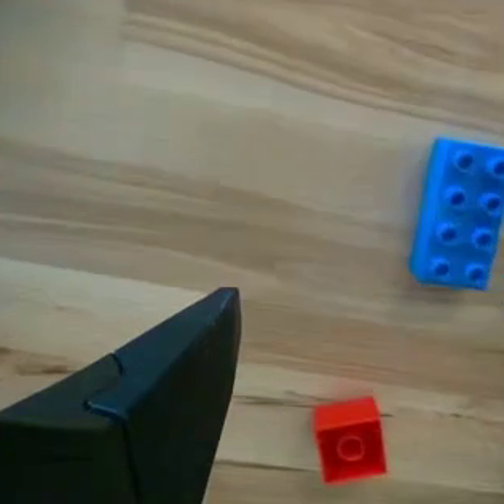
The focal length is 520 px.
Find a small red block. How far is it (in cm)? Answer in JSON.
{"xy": [348, 441], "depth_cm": 24.7}
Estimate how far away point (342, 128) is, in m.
0.237
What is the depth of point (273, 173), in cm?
23.8
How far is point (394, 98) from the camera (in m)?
0.236
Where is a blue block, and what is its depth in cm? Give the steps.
Location: (464, 212)
Endpoints: (448, 286), (475, 143)
Size in pixels = sqrt((475 - 448)**2 + (286 - 143)**2) = 146 px
Actual size ~ 6.4 cm
Depth = focal length * actual size / size in pixels = 520 * 6.4 / 146 = 22.8 cm
